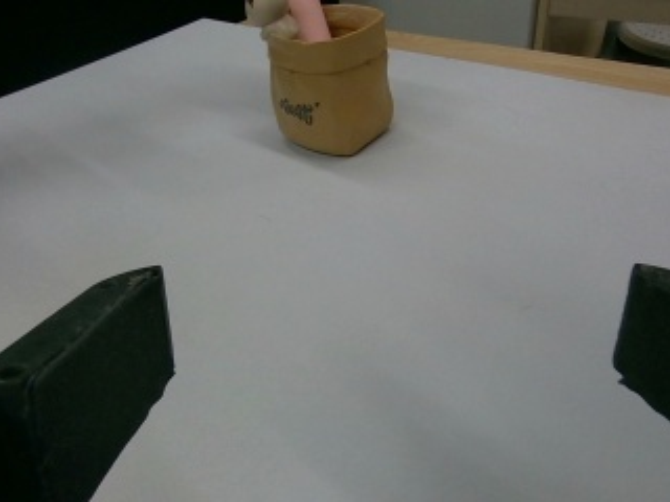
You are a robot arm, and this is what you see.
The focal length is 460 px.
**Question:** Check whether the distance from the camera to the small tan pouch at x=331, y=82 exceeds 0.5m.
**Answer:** no

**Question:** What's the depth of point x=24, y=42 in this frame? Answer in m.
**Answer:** 0.760m

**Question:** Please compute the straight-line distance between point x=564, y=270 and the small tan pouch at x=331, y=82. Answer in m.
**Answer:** 0.168m

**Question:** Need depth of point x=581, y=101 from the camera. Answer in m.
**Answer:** 0.314m

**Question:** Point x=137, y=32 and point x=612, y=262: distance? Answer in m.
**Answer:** 0.929m

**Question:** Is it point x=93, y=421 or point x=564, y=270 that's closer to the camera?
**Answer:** point x=93, y=421

